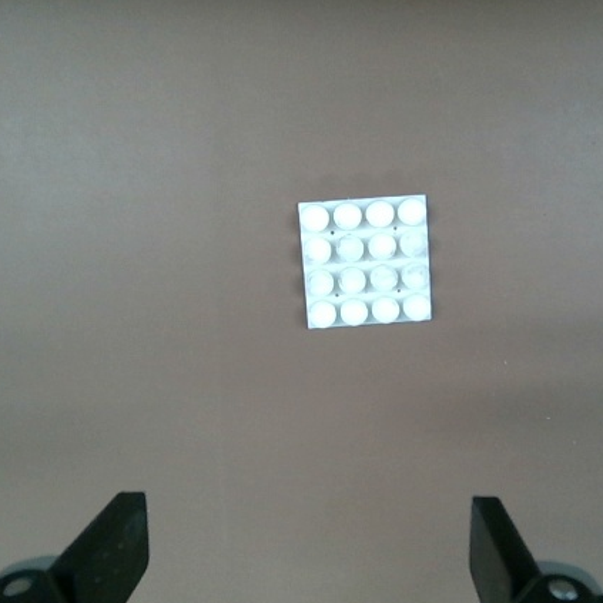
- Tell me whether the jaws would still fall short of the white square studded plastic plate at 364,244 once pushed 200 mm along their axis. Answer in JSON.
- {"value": true}
